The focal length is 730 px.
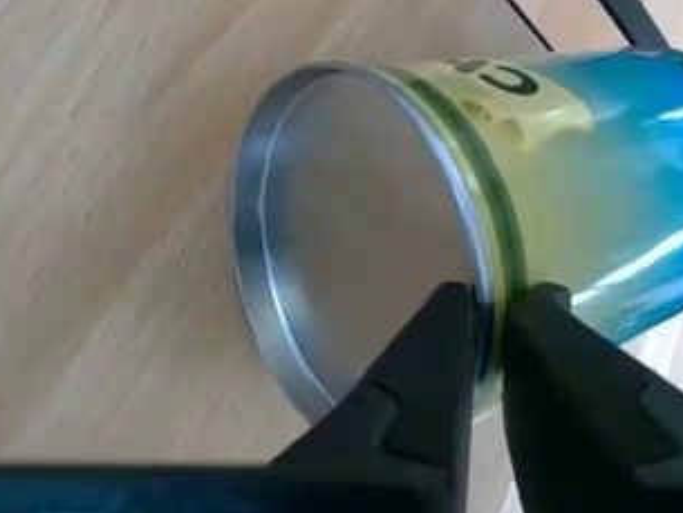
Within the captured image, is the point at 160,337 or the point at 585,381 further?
the point at 160,337

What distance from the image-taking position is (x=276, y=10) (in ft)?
0.479

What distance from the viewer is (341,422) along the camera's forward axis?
0.066 metres

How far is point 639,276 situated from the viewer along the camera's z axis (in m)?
0.131

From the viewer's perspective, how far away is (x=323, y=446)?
6.2 cm

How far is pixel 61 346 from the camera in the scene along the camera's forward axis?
0.424 ft

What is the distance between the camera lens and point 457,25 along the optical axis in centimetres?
17.7

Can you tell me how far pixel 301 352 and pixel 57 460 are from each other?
0.050 metres

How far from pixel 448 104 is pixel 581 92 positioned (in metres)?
0.034

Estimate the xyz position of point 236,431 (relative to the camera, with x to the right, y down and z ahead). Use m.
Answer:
(-0.021, 0.035, 0.153)

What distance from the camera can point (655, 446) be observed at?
60 millimetres

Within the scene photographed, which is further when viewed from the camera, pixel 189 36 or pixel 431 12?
pixel 431 12

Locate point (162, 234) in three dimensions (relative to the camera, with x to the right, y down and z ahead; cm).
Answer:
(-3.3, -0.4, 13.8)

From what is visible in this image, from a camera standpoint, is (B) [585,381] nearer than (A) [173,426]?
Yes

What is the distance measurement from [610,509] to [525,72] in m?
0.090

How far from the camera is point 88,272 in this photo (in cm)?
13.0

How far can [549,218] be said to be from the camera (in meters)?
0.116

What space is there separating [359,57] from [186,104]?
43 mm

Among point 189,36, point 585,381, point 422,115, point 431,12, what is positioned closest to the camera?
point 585,381

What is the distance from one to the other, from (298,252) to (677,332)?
1.652 feet

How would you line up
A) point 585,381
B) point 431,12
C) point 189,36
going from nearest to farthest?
point 585,381, point 189,36, point 431,12

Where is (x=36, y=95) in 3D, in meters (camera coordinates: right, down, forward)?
(-0.050, -0.027, 0.122)

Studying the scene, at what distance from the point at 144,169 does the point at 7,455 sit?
53 mm
